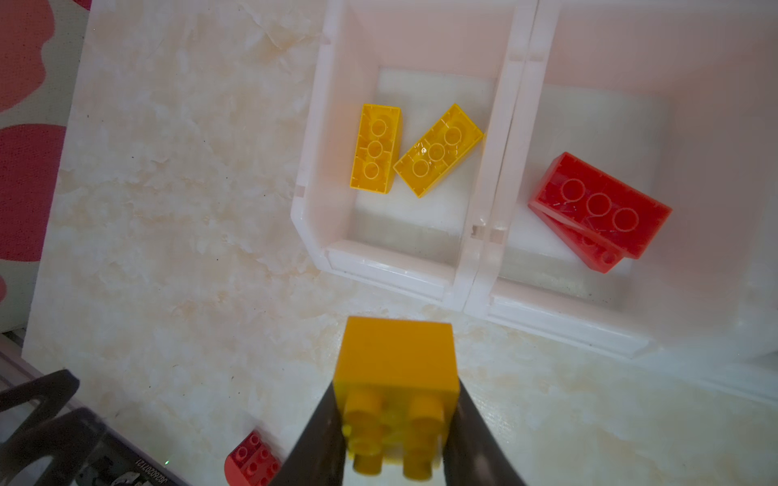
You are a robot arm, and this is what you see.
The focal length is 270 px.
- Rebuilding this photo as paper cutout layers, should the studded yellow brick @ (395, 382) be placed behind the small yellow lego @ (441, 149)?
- No
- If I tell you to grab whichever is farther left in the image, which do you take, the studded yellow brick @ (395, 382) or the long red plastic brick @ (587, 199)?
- The studded yellow brick
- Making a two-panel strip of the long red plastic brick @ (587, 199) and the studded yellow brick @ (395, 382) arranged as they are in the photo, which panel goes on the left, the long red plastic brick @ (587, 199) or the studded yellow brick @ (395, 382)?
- The studded yellow brick
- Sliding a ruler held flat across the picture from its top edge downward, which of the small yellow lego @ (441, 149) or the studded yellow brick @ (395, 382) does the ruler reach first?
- The small yellow lego
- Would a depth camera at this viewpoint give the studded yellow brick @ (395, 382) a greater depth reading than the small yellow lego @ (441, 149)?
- No
